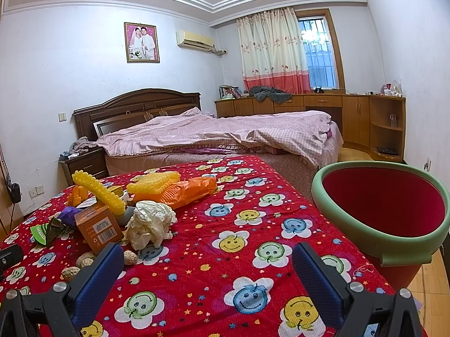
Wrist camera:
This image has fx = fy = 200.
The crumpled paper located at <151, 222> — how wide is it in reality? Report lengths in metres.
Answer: roughly 0.051 m
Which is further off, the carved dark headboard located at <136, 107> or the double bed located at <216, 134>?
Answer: the carved dark headboard
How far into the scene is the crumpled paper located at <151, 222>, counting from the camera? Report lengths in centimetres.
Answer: roughly 20.9 cm
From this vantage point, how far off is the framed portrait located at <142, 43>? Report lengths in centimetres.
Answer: roughly 227.2 cm
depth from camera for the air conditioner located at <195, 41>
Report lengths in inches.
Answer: roughly 112.5 in
